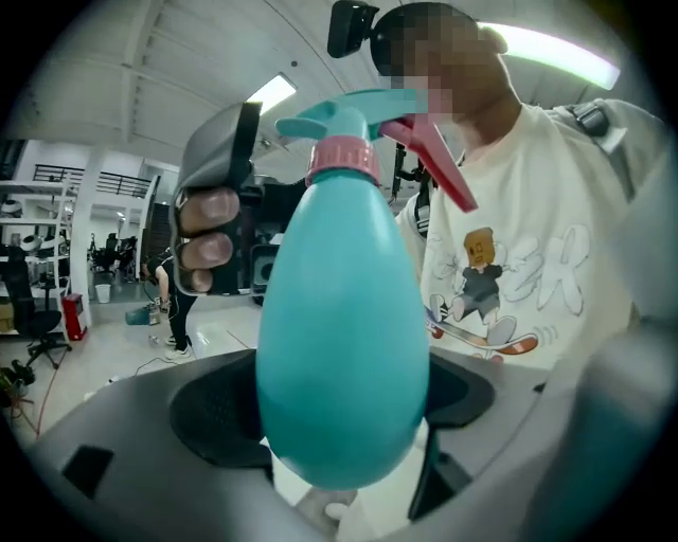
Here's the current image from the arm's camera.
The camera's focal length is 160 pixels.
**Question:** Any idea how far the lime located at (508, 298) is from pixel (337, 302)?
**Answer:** no lime visible

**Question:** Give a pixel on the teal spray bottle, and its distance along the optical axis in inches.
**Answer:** (344, 340), 2.3 inches

